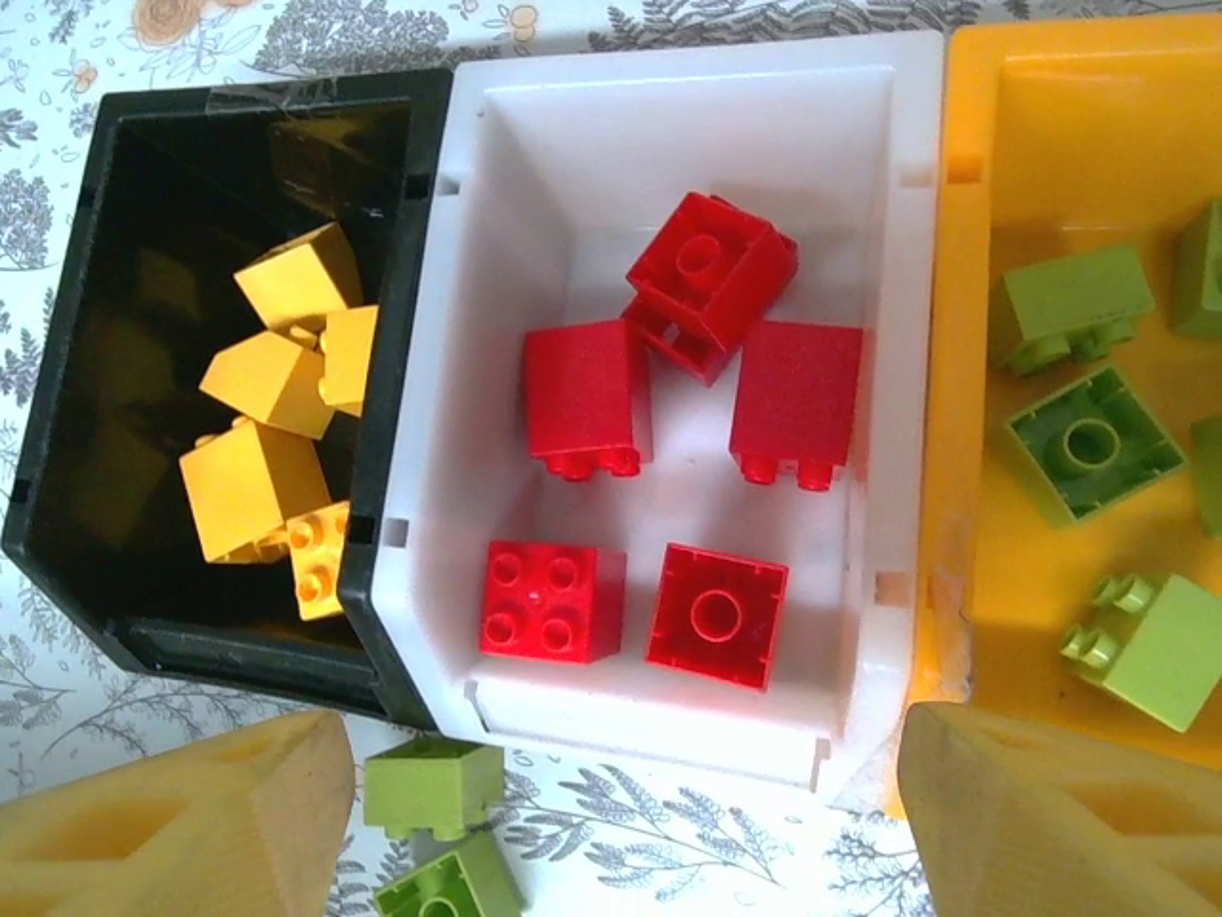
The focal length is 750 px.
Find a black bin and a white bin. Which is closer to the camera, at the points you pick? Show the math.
Black bin: pixel (48, 516), depth ~ 21.3 cm
White bin: pixel (669, 115), depth ~ 19.0 cm
Compare the depths: 19.0 < 21.3
Closer to the camera: white bin
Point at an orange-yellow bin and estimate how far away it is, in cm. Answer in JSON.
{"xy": [1012, 191], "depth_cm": 20.1}
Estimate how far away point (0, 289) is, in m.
0.34
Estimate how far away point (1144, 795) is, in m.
0.07
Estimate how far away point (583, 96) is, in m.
0.19
